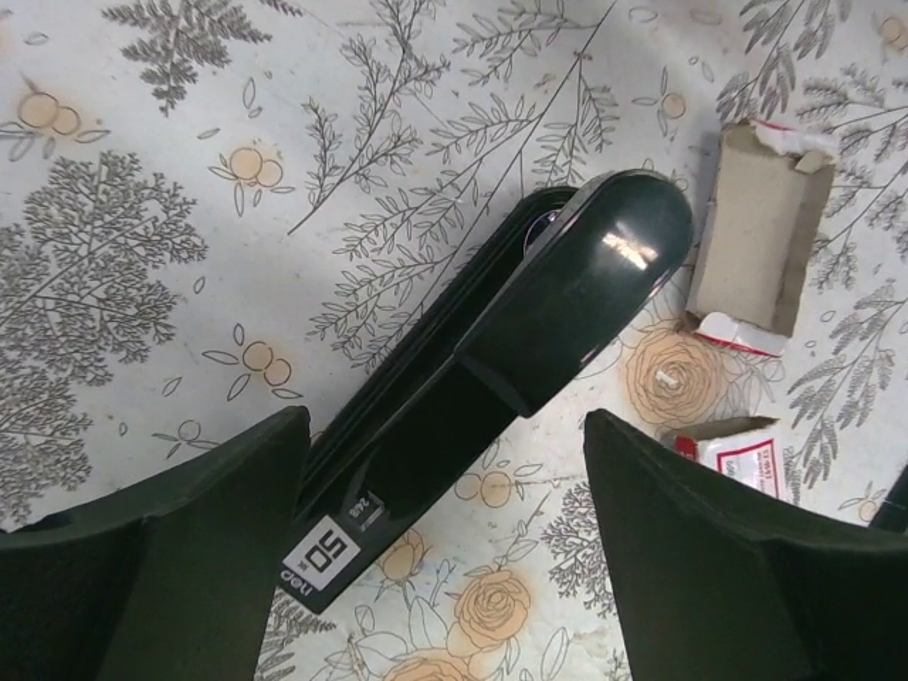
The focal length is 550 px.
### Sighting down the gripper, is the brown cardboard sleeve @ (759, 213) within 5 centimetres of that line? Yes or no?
No

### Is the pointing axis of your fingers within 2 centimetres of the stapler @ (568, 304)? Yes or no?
No

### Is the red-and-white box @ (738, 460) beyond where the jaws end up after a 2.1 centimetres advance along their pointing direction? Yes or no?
No

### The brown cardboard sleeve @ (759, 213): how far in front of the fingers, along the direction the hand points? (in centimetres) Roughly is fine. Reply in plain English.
Around 9 centimetres to go.

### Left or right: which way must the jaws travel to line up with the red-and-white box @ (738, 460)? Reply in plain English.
The answer is right.

